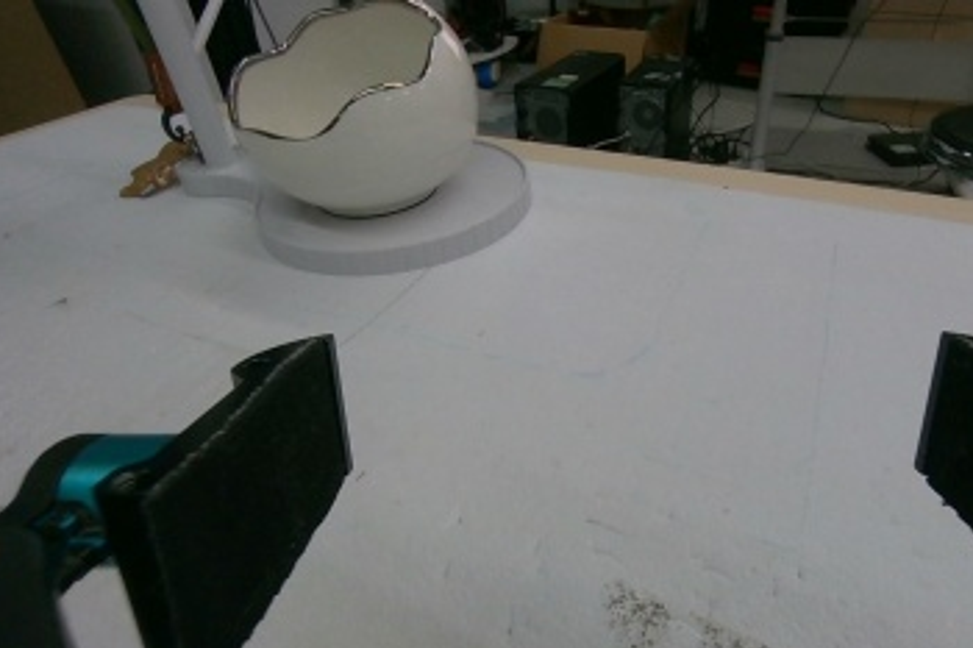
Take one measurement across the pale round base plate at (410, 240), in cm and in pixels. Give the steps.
Physical span ≈ 15.3 cm
Opposite edges: (264, 242), (528, 190)
Apparent span = √((528 - 264)² + (242 - 190)²) = 269 px
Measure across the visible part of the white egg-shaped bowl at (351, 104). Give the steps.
Physical span ≈ 12.4 cm
Opposite edges: (265, 177), (459, 42)
Apparent span = √((459 - 265)² + (177 - 42)²) = 236 px
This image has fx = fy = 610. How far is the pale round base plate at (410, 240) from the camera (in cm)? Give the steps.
Distance from the camera = focal length × physical span / apparent span = 610 × 15.3 / 269 = 34.7 cm
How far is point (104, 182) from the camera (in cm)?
43.7
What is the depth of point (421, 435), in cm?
23.2
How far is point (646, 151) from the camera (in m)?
1.768
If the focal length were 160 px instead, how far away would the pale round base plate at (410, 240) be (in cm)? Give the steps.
Distance from the camera = focal length × physical span / apparent span = 160 × 15.3 / 269 = 9.1 cm
